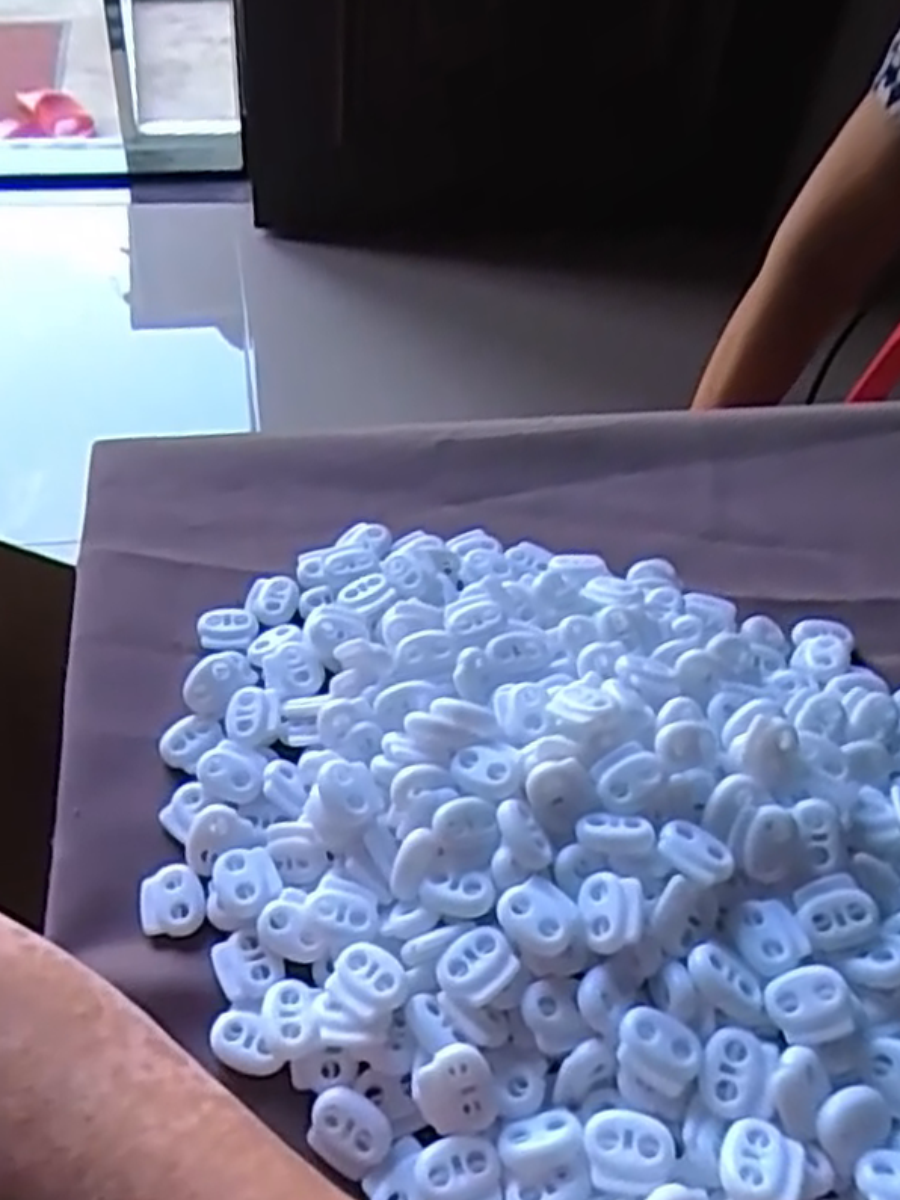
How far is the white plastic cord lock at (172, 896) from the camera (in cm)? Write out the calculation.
Opposite edges: (173, 863), (173, 939)
Actual size ≈ 2.3 cm
Size in pixels = 939 - 863 = 76 px
Focal length ≈ 1030 px
Distance from the camera = focal length × actual size / size in pixels = 1030 × 2.3 / 76 = 31.2 cm
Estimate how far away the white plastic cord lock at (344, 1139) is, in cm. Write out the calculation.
Opposite edges: (313, 1102), (383, 1160)
Actual size ≈ 2.4 cm
Size in pixels = √((383 - 313)² + (1160 - 1102)²) = 91 px
Distance from the camera = focal length × actual size / size in pixels = 1030 × 2.4 / 91 = 27.2 cm
